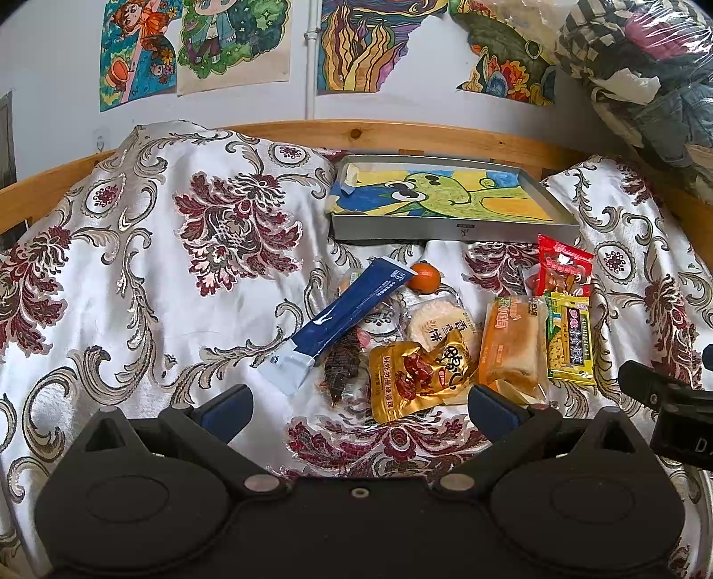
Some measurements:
depth from camera for the surface at (107,444)
Reply in plain English.
Roughly 6.9 cm.

Need the closer of the wrapped bread located at (512,345) and the wooden bed rail located at (401,133) to the camera. Reply in plain English.
The wrapped bread is closer to the camera.

camera to the grey tray located at (445,231) distance pls
Reply in plain English.
About 40.5 cm from the camera.

Guess how far the surface at (156,189) is from the lens. Reply in plain English.
I'd say 32.0 cm.

From the camera, how far is the long blue pouch located at (338,321)? Reply in plain English.
Roughly 29.1 cm.

Judge whether the yellow-green bar located at (570,340) lies more than 18 cm away from the camera. Reply YES or NO.
YES

What is the depth value of the gold meat pack located at (412,378)? Reply in plain English.
That's 26.1 cm.

Of the two, the surface at (468,201) and the round rice cracker pack located at (435,327), which one is farther back? Reply in plain English.
the surface at (468,201)

